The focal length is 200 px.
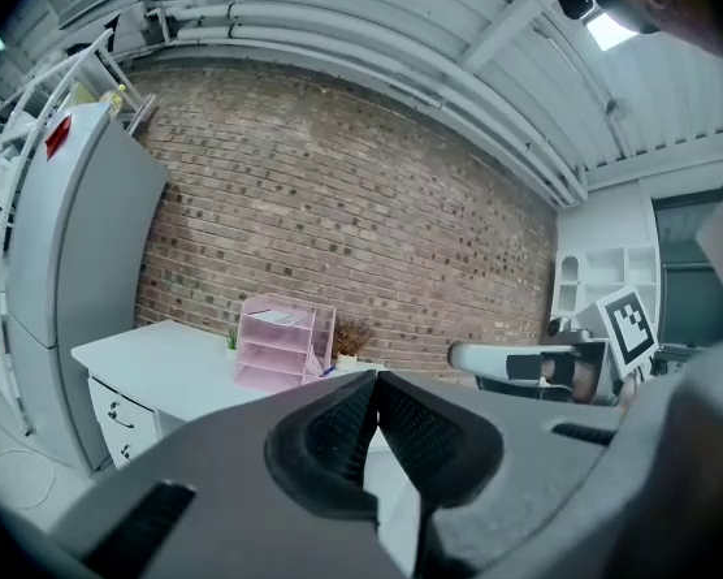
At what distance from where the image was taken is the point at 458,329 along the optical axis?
124.0cm

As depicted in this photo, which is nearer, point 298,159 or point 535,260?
point 298,159

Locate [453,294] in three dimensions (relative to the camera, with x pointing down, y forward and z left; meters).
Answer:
(0.039, 1.210, -0.599)

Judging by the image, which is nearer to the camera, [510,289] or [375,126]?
[375,126]

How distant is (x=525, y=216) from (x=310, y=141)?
189.9cm

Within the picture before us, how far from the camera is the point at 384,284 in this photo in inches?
42.43

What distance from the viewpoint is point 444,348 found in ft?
3.991

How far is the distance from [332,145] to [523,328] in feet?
6.865

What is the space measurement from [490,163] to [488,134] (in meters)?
0.257

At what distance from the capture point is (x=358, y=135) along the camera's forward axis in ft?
3.215

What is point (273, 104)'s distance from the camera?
0.831 m

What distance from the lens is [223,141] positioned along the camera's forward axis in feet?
2.577

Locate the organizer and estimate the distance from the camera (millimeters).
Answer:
[281,344], 585 millimeters

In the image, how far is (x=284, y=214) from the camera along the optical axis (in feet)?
3.006

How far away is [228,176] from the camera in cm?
82.1

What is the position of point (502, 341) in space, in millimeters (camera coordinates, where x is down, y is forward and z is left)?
(446, 1383, -1155)

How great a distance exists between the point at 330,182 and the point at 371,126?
1.613ft

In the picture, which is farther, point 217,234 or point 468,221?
point 468,221
